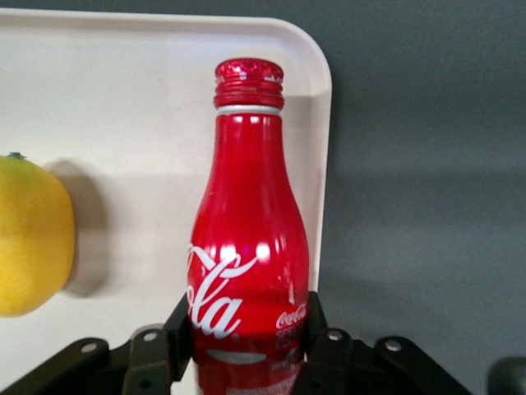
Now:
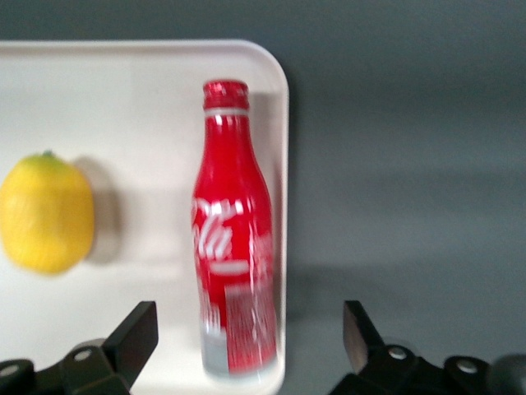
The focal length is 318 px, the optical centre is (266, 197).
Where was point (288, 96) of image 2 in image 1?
[330, 94]
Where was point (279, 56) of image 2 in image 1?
[320, 41]
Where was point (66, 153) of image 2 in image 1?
[42, 156]
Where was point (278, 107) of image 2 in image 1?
[316, 107]
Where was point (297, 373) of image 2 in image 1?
out of view
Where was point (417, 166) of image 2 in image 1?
[489, 190]
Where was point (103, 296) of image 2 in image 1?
hidden
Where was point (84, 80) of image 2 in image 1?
[67, 62]
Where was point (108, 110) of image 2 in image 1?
[96, 102]
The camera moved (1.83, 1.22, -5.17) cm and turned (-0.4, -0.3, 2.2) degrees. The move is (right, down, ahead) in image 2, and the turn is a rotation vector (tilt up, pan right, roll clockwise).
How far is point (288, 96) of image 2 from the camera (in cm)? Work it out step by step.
Match in image 1: (330, 94)
Lens distortion: small
Without the rotation = (330, 94) rotated by (0.4, 0.3, -2.2) degrees = (328, 89)
Parallax in x = 328 − 288 = 40 px
Pixels from centre = 328 − 266 = 62 px
Depth = (focal length × move right − pixels from centre × move ahead) / parallax = (318 × 1.83 − 62 × (-5.17)) / 40 = (581.94 − (-320.54)) / 40 = 902.48 / 40 = 22.6 cm
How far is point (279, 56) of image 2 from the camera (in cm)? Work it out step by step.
Match in image 1: (320, 41)
Lens distortion: small
Without the rotation = (320, 41) rotated by (0.4, 0.3, -2.2) degrees = (316, 36)
Parallax in x = 316 − 279 = 37 px
Pixels from centre = 316 − 266 = 50 px
Depth = (focal length × move right − pixels from centre × move ahead) / parallax = (318 × 1.83 − 50 × (-5.17)) / 37 = (581.94 − (-258.5)) / 37 = 840.44 / 37 = 22.7 cm
